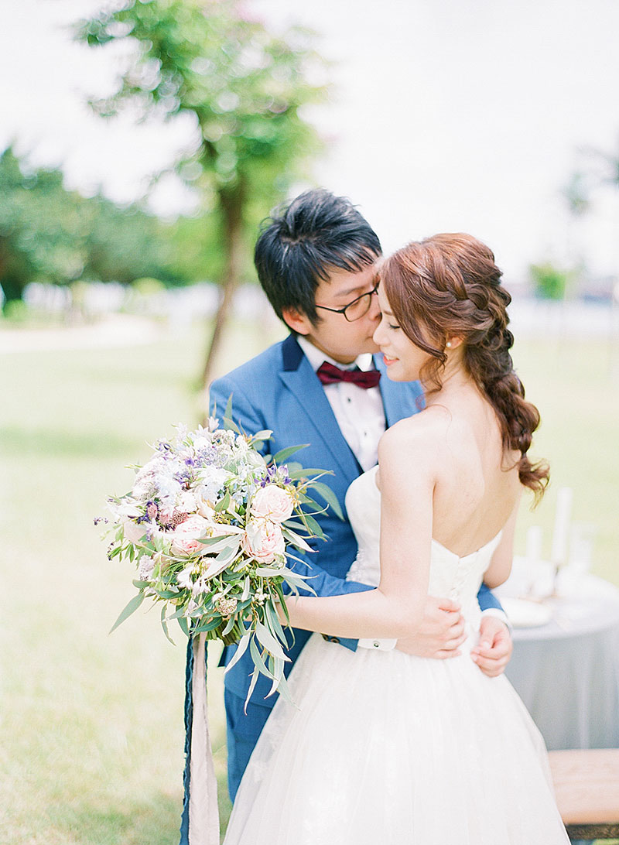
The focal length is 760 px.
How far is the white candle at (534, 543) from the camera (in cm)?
310.2
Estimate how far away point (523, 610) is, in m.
2.609
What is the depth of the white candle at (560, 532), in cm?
291.6
